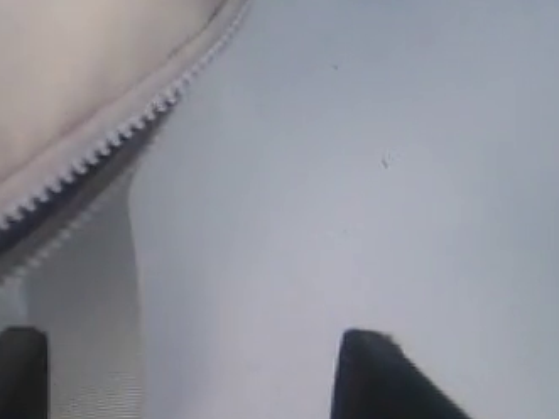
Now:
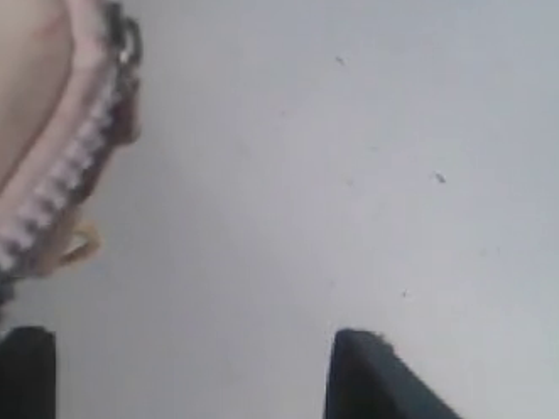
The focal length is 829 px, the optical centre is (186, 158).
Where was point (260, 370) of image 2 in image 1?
[242, 254]
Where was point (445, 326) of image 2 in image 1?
[361, 258]
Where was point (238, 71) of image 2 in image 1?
[261, 57]
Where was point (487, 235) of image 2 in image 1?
[401, 208]
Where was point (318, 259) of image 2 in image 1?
[290, 195]
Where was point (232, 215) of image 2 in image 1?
[240, 152]
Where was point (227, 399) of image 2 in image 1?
[219, 266]
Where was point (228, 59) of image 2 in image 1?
[255, 48]
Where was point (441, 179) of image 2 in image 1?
[379, 164]
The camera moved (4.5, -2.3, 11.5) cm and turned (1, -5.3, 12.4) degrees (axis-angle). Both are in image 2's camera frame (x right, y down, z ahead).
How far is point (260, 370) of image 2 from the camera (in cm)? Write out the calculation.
Same point in image 1: (242, 254)
Lens distortion: small
Without the rotation = (242, 254) rotated by (-1, 5.3, -12.4) degrees = (341, 247)
Disparity in y = 247 - 370 = -123 px
Pixels from centre = 247 - 158 = 89 px
Depth = (focal length · move down - pixels from centre · move ahead) / disparity = (829 · (-2.3) - 89 · 11.5) / (-123) = (-1906.7 - 1023.5) / (-123) = -2930.2 / (-123) = 23.8 cm
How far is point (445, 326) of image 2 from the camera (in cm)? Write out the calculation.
Same point in image 1: (361, 258)
Lens distortion: small
Without the rotation = (361, 258) rotated by (-1, 5.3, -12.4) degrees = (462, 226)
Disparity in y = 226 - 326 = -100 px
Pixels from centre = 226 - 158 = 68 px
Depth = (focal length · move down - pixels from centre · move ahead) / disparity = (829 · (-2.3) - 68 · 11.5) / (-100) = (-1906.7 - 782) / (-100) = -2688.7 / (-100) = 26.9 cm
